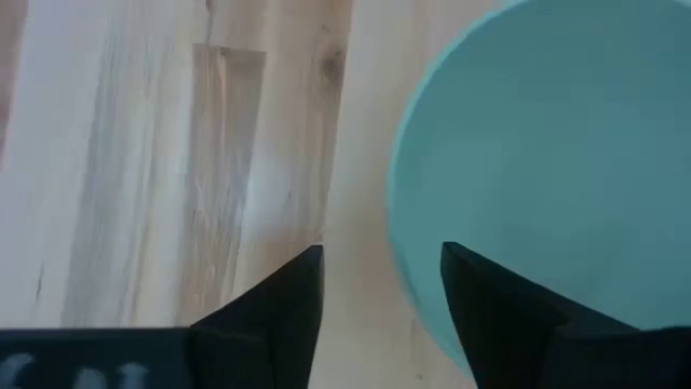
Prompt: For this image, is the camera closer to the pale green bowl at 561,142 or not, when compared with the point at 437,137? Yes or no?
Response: No

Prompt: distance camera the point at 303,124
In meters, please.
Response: 0.190

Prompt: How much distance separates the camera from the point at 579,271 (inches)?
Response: 6.5

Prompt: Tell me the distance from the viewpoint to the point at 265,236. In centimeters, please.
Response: 18.7

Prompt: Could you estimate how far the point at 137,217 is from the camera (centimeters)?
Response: 18.5

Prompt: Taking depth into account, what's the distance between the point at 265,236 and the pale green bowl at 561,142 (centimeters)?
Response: 15.4

